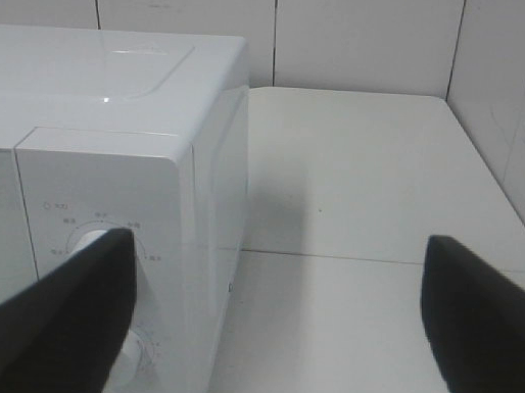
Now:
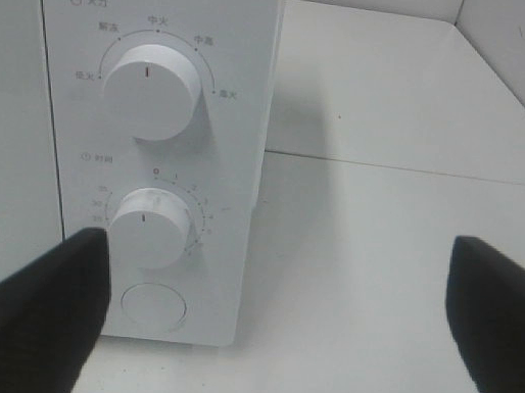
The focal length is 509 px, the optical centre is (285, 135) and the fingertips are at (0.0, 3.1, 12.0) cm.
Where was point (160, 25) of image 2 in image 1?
[103, 217]
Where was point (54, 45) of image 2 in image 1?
[35, 234]
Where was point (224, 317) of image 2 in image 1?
out of view
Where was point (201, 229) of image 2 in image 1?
[152, 353]
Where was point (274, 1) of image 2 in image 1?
[176, 197]
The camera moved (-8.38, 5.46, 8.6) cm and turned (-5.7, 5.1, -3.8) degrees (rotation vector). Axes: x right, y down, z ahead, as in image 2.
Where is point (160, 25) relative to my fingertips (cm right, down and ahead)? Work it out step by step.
Same point in image 1: (103, 217)
Lens distortion: small
Without the rotation = (103, 217) rotated by (5.7, -5.1, 3.8) degrees = (49, 154)
Disparity in y = 154 − 25 = 129 px
Pixels from centre = 154 − 135 = 19 px
Depth = (focal length × move down − pixels from centre × move ahead) / disparity = (509 × 5.46 − 19 × 8.6) / 129 = (2779.14 − 163.4) / 129 = 2615.74 / 129 = 20.3 cm
Right of the camera = (x − centre x) × depth / focal length = (160 − 285) × 20.3 / 509 = -5.0 cm
Down from the camera = (y − centre y) × depth / focal length = (25 − 135) × 20.3 / 509 = -4.4 cm
From the fingertips = (right, down, depth) − fingertips = (-5.0, -4.4, 20.3) − (0.0, 3.1, 12.0) = (-5.0, -7.5, 8.3) cm
Is that point where the fingertips would close? no
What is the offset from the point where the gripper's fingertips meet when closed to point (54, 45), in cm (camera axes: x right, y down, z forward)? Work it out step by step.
Same point in image 1: (35, 234)
Lens distortion: small
Without the rotation = (35, 234) rotated by (5.7, -5.1, 3.8) degrees = (-25, 167)
Disparity in y = 167 − 45 = 122 px
Pixels from centre = 167 − 135 = 32 px
Depth = (focal length × move down − pixels from centre × move ahead) / disparity = (509 × 5.46 − 32 × 8.6) / 122 = (2779.14 − 275.2) / 122 = 2503.94 / 122 = 20.5 cm
Right of the camera = (x − centre x) × depth / focal length = (54 − 285) × 20.5 / 509 = -9.3 cm
Down from the camera = (y − centre y) × depth / focal length = (45 − 135) × 20.5 / 509 = -3.6 cm
From the fingertips = (right, down, depth) − fingertips = (-9.3, -3.6, 20.5) − (0.0, 3.1, 12.0) = (-9.3, -6.7, 8.5) cm
Is that point where the fingertips would close? no
